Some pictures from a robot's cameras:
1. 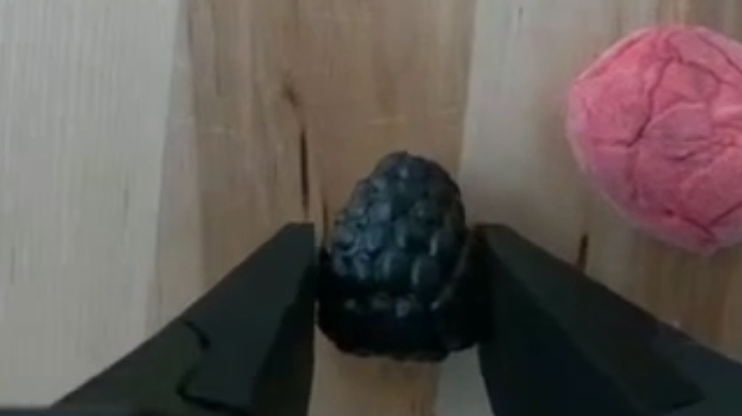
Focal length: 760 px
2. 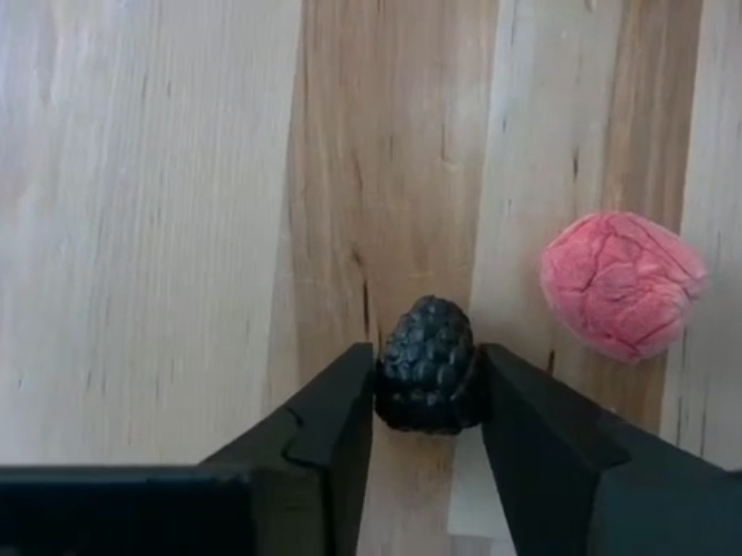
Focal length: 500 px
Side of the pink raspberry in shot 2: right.
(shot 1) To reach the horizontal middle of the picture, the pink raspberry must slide left.
